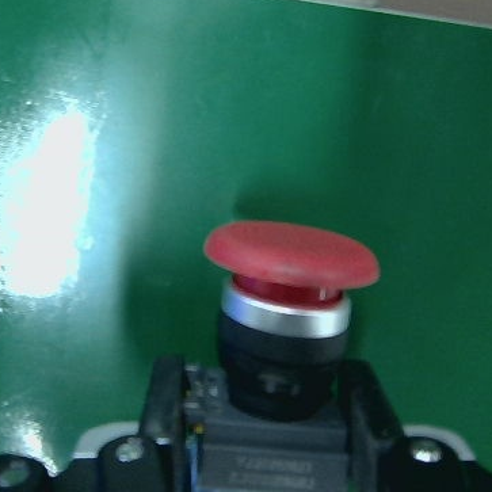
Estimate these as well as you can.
**How much should the end effector move right or left, up or down, and forward or back to get to the red-capped button?**
Right: 0.3 centimetres, then up: 3.8 centimetres, then back: 1.6 centimetres

